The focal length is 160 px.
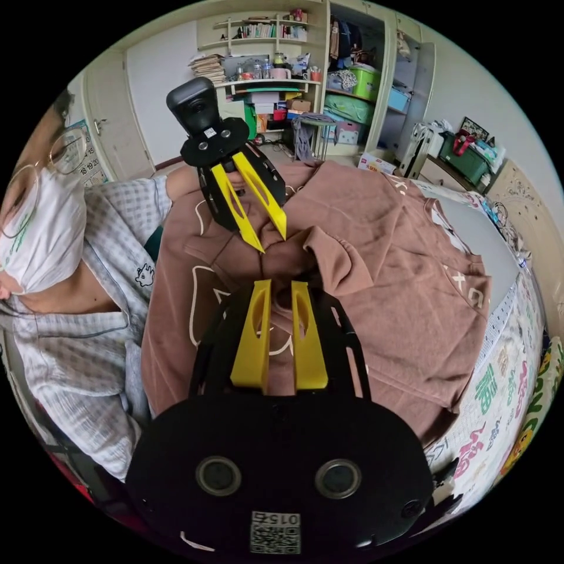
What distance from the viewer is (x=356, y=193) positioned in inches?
12.29

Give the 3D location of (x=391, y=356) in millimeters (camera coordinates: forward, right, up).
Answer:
(149, 121, -79)

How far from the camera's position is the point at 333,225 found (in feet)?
0.78

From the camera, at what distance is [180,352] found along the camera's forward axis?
15.1 centimetres

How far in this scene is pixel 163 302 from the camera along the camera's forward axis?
17.9 cm

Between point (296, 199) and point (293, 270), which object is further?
point (296, 199)

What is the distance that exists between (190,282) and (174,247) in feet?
0.26

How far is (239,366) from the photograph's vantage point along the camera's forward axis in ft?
0.21

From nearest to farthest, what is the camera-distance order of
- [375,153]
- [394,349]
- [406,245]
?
[394,349] < [406,245] < [375,153]

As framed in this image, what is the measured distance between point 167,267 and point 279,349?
0.19 m

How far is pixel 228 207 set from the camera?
0.495 feet

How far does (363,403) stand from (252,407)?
38 millimetres

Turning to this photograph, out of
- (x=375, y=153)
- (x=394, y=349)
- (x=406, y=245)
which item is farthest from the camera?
(x=375, y=153)

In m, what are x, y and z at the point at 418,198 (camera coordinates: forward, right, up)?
(0.336, 0.386, 0.244)

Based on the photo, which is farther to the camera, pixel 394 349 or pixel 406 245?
pixel 406 245

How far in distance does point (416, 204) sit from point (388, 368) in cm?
42.4

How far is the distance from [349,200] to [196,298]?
0.32m

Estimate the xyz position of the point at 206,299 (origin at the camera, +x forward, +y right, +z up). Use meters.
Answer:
(0.182, -0.089, -0.017)

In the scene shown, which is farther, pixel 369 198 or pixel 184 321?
pixel 369 198

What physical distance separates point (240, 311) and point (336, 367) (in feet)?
0.19

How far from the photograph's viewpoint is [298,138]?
122.5 centimetres

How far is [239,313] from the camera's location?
0.09 m

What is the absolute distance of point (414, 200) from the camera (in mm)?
328
